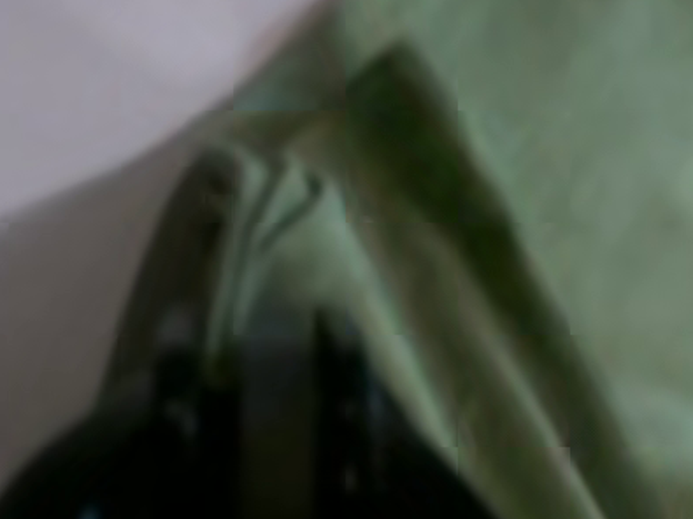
What distance separates the spot at column 576, row 374 from the camera, in m? Number only.
Answer:
0.198
Quick one: how much further out is the spot at column 525, row 102 than the spot at column 74, row 216, in m? Number only.
Answer:
0.055
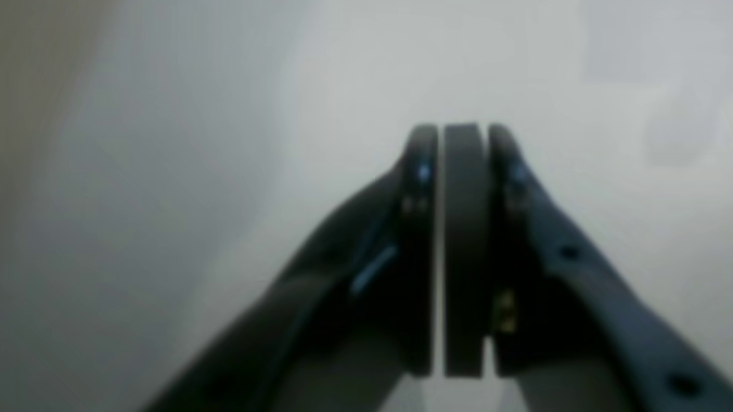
What distance separates the table at pixel column 727, row 285 from the camera, in m? Number only.
Answer:
0.158
Quick one: how much further out is the spot at column 299, row 56 than the spot at column 665, row 382, in m? Number only.
Answer:
0.144
